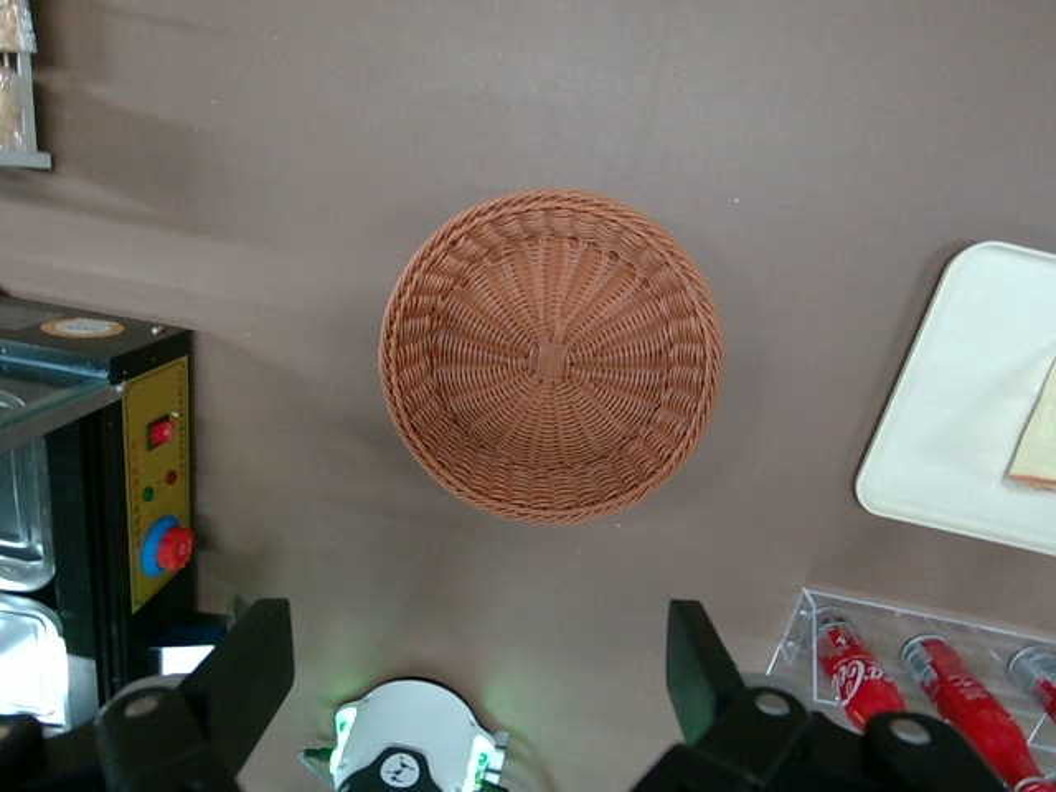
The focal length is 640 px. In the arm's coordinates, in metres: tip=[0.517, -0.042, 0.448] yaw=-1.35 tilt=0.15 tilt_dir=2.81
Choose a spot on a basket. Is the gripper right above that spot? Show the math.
Basket: pixel (553, 353)
Spot straight below the gripper: (553, 323)
Offset right in the image ≈ 0.000 m
Offset up in the image ≈ -0.028 m
Image right, in the arm's axes = (cos(yaw), sin(yaw)) = (cos(-1.35), sin(-1.35)) = (0.219, -0.976)
Image up, in the arm's axes = (-sin(yaw), cos(yaw)) = (0.976, 0.219)
Move = offset right × image right + offset up × image up = 0.000 × (0.219, -0.976) + (-0.028) × (0.976, 0.219) = (-0.027, -0.006) m
New position = tip + move = (0.517, -0.042) + (-0.027, -0.006) = (0.490, -0.048) m
Distance to move = √((-0.027)² + (-0.006)²) = 0.028 m
Lined up (within 0.02 m)? 0.028 ≥ 0.02, so no
